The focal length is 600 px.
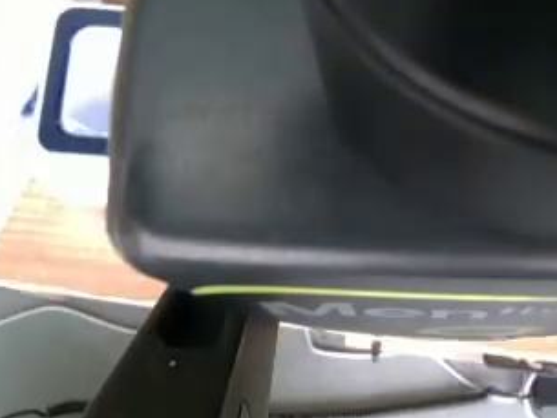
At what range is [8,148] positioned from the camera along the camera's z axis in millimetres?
392

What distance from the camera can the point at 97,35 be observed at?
36.5 cm

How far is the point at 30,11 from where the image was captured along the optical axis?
400 mm

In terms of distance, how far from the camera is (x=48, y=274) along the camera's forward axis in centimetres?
39.4

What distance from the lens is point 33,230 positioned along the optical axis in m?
0.400

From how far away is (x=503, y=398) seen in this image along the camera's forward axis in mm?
941

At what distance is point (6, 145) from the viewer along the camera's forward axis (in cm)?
39.0

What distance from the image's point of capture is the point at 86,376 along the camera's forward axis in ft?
3.322
